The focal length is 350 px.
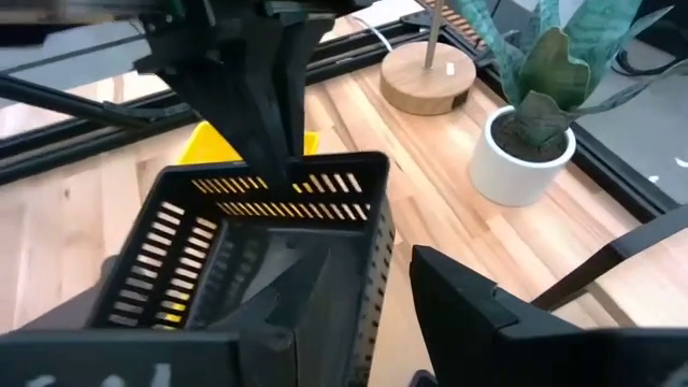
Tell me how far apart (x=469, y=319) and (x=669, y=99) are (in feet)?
8.259

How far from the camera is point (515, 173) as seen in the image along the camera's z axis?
0.370 metres

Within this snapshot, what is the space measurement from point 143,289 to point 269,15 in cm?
15.4

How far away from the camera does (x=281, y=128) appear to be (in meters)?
0.161

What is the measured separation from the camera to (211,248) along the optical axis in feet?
0.722

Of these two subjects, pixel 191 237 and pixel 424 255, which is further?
pixel 191 237

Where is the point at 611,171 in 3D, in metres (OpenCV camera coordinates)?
(0.326, -0.028, 0.419)

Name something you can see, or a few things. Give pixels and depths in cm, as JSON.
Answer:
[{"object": "round wooden stand", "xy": [431, 80], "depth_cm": 52.1}]

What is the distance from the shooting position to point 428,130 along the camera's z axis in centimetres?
50.2

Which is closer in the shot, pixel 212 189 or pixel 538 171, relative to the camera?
pixel 212 189

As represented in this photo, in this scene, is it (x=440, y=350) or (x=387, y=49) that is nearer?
(x=440, y=350)

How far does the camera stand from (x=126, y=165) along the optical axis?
0.503 meters

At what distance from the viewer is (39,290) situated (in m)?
0.395

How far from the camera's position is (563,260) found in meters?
0.377

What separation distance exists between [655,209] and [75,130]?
0.774 metres

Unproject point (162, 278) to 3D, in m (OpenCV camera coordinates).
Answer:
(-0.101, 0.048, 0.198)

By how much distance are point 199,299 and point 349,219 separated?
10.4cm

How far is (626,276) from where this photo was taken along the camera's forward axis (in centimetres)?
21.0
